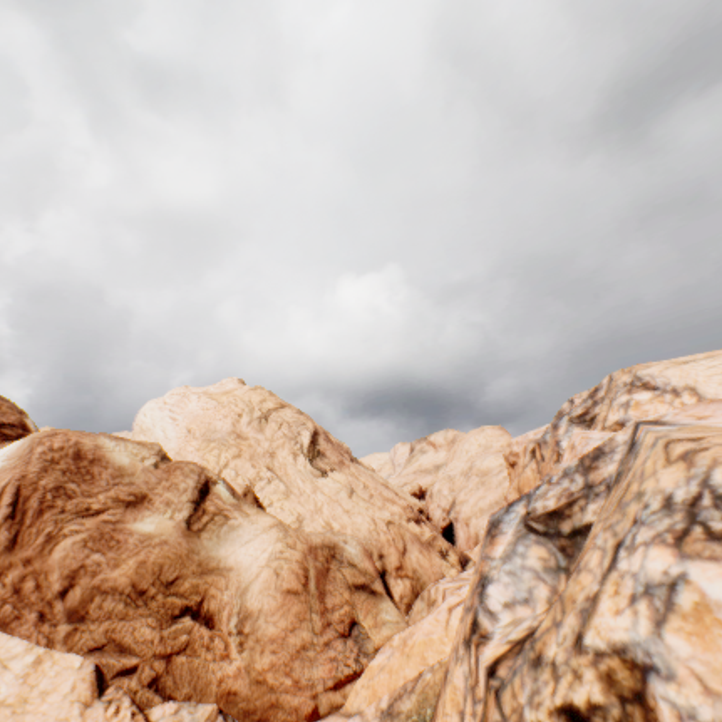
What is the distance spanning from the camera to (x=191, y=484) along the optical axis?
22.6 m

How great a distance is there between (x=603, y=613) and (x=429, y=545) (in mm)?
25292

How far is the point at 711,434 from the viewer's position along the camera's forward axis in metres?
7.00

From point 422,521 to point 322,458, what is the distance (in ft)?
25.5

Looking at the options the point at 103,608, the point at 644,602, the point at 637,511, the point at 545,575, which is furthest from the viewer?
the point at 103,608

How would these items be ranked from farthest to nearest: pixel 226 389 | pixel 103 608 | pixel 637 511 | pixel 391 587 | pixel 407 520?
pixel 226 389, pixel 407 520, pixel 391 587, pixel 103 608, pixel 637 511

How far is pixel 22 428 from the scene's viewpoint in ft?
141

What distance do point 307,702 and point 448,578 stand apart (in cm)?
898

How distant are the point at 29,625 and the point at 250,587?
735 centimetres

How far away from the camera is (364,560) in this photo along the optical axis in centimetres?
2463

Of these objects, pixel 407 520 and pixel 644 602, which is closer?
pixel 644 602

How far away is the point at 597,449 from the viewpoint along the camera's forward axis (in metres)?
10.0

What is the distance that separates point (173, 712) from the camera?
18259 mm

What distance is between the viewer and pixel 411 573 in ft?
89.2

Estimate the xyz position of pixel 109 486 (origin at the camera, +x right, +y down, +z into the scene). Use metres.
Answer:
(-10.13, 5.03, 21.75)

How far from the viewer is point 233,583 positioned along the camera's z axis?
20.9 metres

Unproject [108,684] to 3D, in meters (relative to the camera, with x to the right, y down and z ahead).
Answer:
(-8.37, 10.65, 18.24)

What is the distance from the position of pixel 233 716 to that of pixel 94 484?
9863 mm

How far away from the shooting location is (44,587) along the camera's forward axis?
1884cm

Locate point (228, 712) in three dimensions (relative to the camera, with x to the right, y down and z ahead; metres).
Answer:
(-4.54, 11.99, 19.00)

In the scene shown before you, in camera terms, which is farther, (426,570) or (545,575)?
(426,570)

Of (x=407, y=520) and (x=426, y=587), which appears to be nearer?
(x=426, y=587)

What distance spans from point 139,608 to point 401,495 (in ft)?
64.5
